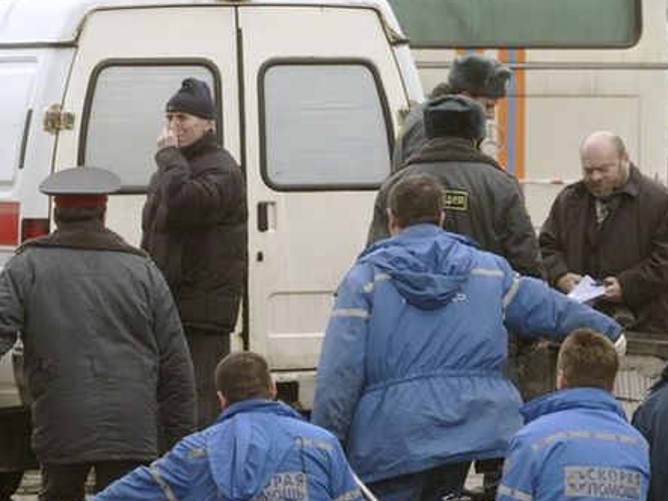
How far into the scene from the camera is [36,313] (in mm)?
18757

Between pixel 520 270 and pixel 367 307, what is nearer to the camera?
pixel 367 307

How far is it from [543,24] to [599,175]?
1458cm

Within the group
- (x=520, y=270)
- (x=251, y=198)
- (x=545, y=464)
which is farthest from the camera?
(x=251, y=198)

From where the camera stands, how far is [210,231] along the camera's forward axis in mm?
21645

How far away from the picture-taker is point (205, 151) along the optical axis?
70.5 feet

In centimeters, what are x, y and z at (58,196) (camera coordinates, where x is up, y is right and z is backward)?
(18, -94, -1904)

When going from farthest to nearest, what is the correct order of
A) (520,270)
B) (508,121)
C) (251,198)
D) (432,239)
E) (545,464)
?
(508,121) → (251,198) → (520,270) → (432,239) → (545,464)

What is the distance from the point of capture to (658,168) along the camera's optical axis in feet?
116

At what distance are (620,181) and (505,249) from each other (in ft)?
7.31

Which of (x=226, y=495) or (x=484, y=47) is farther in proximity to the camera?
(x=484, y=47)

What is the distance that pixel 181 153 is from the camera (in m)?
21.4

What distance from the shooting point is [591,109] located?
3540 centimetres

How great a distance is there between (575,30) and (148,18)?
1337 centimetres

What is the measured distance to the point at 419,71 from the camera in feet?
116

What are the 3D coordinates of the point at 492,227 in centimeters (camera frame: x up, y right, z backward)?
(8, 55, -1928)

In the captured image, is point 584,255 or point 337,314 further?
point 584,255

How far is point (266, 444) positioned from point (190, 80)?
7299mm

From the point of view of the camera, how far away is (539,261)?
1954cm

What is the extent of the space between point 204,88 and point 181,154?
28cm

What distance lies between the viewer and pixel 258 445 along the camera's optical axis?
14087 millimetres

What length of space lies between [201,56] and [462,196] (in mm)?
4039

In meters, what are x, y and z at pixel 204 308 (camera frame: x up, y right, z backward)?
(-0.23, -0.50, -21.68)
